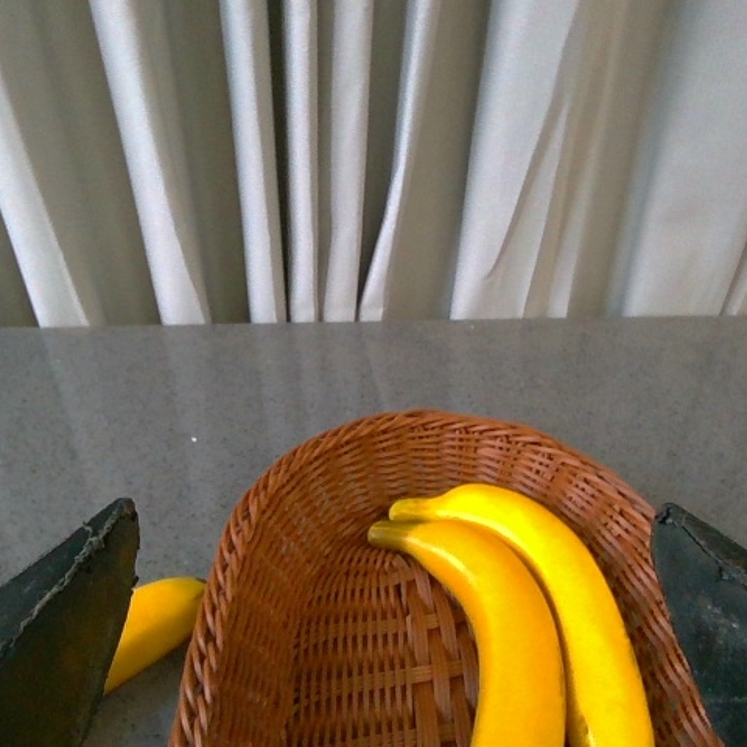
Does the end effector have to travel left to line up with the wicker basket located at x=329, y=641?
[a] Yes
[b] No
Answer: a
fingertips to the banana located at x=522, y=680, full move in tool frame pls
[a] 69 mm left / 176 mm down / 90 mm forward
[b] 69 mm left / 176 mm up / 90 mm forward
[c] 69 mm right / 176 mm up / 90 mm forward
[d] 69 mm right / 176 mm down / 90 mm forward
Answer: d
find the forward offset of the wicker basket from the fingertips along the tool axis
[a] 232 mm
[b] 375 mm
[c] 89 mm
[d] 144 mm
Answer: d
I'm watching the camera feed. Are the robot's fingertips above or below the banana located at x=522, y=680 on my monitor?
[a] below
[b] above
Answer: b
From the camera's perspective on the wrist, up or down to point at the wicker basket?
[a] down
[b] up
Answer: a
